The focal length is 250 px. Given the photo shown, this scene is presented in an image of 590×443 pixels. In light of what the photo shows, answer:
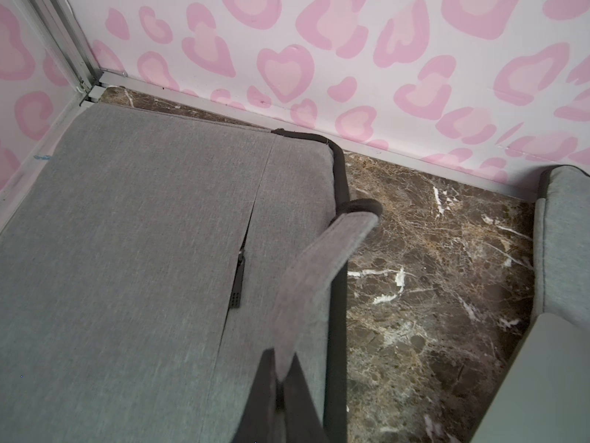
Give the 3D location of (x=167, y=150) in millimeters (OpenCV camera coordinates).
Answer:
(-138, -72, 258)

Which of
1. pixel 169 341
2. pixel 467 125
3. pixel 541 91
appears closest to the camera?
pixel 169 341

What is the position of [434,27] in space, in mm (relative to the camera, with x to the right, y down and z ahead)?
(140, -184, 260)

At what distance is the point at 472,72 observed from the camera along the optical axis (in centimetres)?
29.1

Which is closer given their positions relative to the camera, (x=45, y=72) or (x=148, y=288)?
(x=148, y=288)

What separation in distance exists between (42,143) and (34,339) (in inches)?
11.52

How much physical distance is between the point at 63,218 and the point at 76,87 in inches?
10.25

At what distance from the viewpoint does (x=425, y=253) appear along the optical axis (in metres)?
0.319

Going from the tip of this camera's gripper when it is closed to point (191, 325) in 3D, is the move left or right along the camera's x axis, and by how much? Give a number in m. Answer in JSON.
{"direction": "left", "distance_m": 0.076}

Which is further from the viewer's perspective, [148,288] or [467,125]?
[467,125]

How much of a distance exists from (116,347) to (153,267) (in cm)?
6.0

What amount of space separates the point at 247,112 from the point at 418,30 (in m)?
0.226

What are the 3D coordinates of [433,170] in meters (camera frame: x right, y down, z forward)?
(0.205, -0.071, 0.384)

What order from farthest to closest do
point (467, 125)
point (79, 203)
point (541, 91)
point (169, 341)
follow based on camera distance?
point (467, 125)
point (541, 91)
point (79, 203)
point (169, 341)

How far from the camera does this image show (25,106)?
0.966 ft

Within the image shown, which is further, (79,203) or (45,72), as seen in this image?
(45,72)

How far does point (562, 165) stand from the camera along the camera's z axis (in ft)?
1.238

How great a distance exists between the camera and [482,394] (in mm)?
268

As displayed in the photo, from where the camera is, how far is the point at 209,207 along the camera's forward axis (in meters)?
0.234

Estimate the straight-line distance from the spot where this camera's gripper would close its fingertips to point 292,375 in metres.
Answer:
0.019

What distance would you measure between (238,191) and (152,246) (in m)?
0.090

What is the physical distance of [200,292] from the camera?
0.663 feet

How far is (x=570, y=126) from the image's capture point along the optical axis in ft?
1.075

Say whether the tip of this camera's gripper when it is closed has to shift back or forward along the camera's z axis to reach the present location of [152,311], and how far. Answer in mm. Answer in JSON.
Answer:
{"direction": "forward", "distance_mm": 95}

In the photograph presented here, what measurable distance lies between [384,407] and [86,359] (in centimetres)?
25.8

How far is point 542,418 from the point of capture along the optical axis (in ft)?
0.764

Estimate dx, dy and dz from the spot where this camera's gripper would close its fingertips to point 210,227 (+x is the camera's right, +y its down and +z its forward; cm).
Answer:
(-7.3, -4.5, 13.1)
